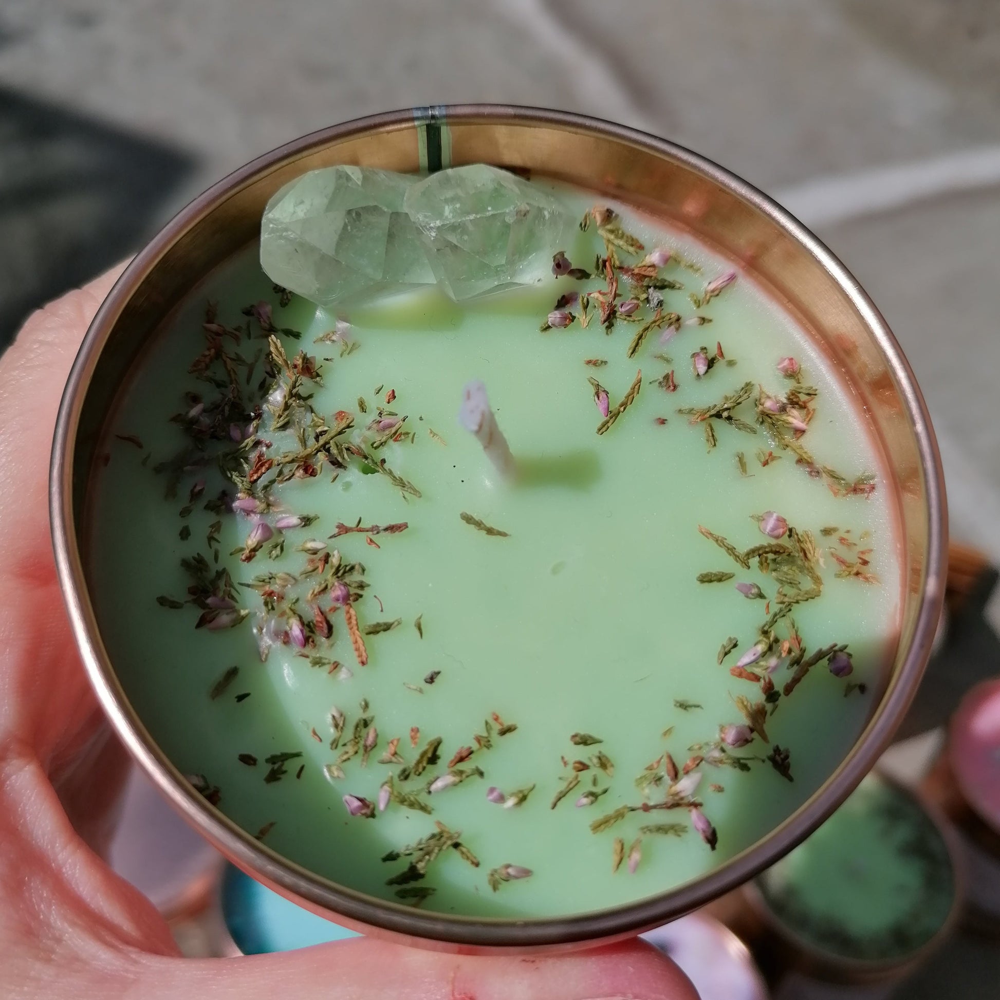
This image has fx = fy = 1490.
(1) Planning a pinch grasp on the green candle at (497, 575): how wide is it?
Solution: roughly 7 cm
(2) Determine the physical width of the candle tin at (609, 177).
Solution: roughly 8 cm
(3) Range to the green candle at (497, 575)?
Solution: roughly 13 cm
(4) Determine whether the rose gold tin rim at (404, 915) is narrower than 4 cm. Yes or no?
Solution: no
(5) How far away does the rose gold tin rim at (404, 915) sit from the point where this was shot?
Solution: roughly 11 cm
